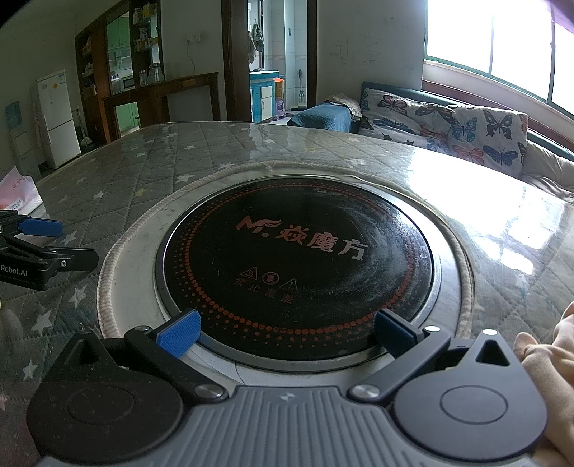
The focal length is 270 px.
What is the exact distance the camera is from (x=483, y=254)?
0.196m

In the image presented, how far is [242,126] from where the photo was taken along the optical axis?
518mm

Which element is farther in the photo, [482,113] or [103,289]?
[482,113]

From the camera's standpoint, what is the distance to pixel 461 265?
0.603 ft

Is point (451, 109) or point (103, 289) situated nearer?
point (103, 289)

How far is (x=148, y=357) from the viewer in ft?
0.238

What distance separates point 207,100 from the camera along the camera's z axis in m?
2.166

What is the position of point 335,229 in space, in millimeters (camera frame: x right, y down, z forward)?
(42, -18, 228)

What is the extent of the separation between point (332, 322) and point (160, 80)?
2.830 metres

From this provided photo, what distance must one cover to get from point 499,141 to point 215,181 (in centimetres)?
170.3

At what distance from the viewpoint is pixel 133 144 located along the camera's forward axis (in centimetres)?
50.2

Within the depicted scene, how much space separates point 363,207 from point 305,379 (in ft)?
0.604

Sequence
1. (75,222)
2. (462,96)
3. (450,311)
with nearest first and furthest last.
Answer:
1. (450,311)
2. (75,222)
3. (462,96)

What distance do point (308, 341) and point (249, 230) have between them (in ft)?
0.387

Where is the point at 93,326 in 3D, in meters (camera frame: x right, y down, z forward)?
(-0.136, 0.054, 0.146)

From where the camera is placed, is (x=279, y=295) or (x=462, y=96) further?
(x=462, y=96)

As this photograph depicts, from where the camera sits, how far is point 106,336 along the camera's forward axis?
0.137 m

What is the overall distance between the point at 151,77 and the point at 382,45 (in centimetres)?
200.0

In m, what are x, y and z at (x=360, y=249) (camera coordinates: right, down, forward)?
(0.058, -0.001, 0.207)

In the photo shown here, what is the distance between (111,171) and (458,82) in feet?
8.306

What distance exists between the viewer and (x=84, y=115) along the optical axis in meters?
3.177

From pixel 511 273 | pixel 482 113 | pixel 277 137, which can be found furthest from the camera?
pixel 482 113

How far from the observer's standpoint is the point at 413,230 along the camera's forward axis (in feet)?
0.746
